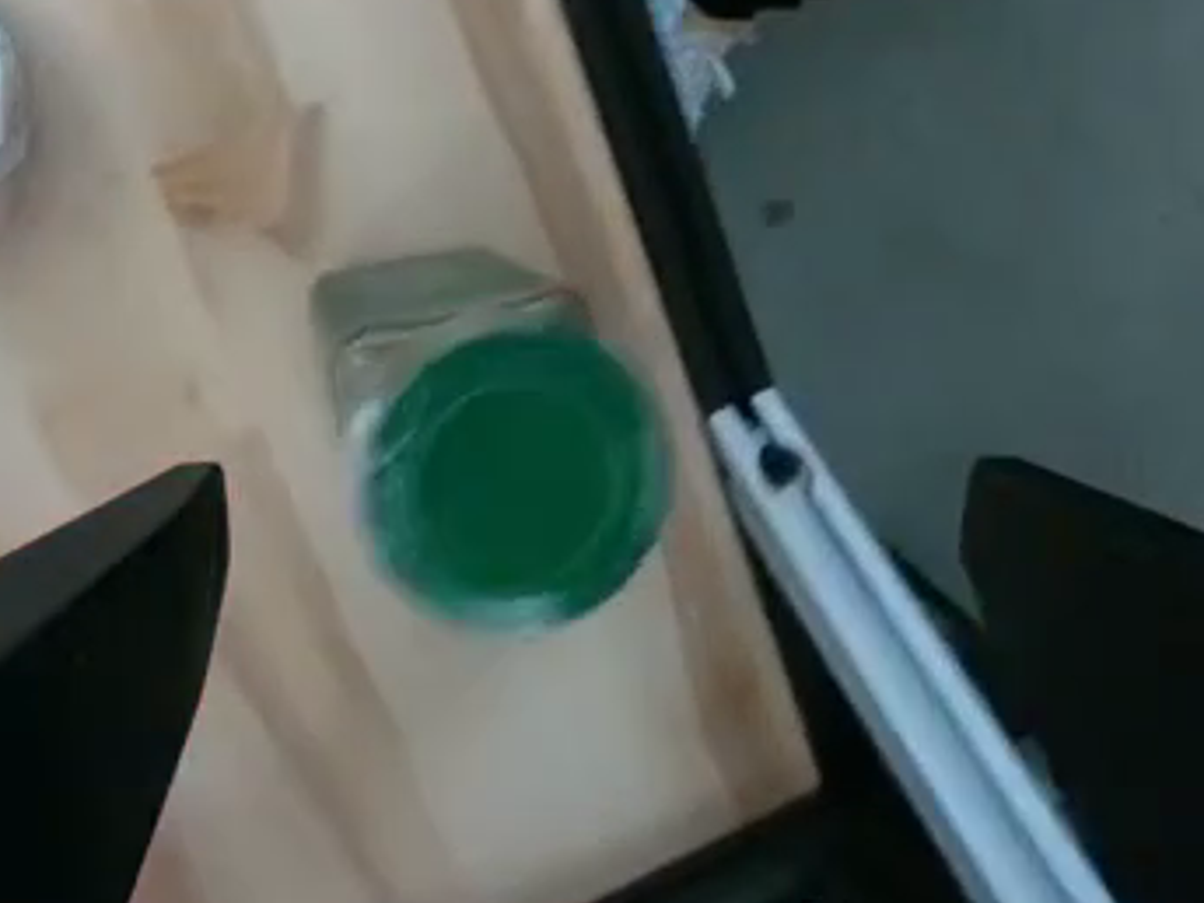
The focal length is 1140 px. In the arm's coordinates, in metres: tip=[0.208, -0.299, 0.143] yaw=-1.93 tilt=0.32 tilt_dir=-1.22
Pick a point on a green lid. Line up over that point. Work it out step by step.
Green lid: pixel (512, 512)
Spot straight below the gripper: (491, 401)
Offset right in the picture: about 0.002 m
Offset up in the picture: about -0.015 m
Picture right, in the arm's axes = (cos(yaw), sin(yaw)) = (cos(-1.93), sin(-1.93)) = (-0.352, -0.936)
Picture up, in the arm's axes = (-sin(yaw), cos(yaw)) = (0.936, -0.352)
Move = offset right * picture right + offset up * picture up = 0.002 * (-0.352, -0.936) + (-0.015) * (0.936, -0.352) = (-0.015, 0.003) m
Target = tip + move = (0.208, -0.299) + (-0.015, 0.003) = (0.193, -0.296) m
Distance to move = sqrt((-0.015)^2 + 0.003^2) = 0.015 m
Lined up before moving (within 0.02 m)? 0.015 < 0.02, so yes
